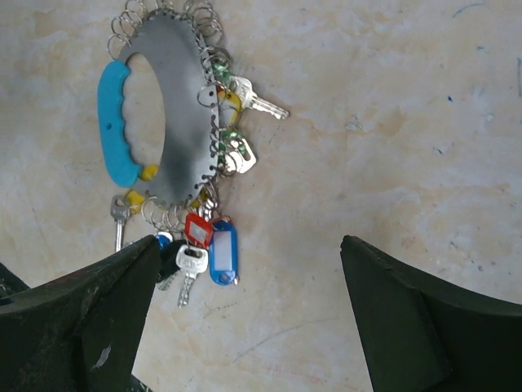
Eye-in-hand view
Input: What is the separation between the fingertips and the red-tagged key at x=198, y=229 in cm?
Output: 9
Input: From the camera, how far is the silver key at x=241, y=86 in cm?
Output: 25
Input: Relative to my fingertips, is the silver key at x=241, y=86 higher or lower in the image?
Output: higher
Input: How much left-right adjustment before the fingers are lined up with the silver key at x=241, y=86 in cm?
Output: 1 to the left
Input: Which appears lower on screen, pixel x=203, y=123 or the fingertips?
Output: the fingertips
